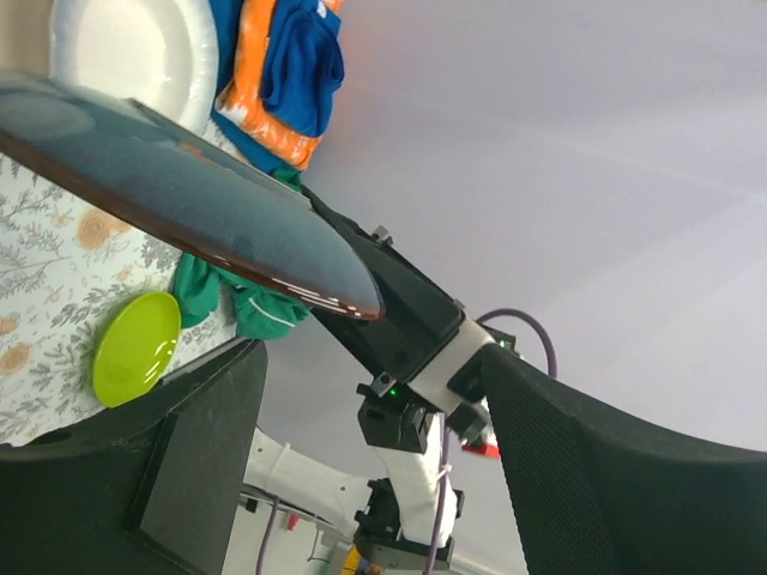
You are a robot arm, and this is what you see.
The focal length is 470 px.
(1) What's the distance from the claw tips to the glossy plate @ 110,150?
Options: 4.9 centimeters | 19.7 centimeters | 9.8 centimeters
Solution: 9.8 centimeters
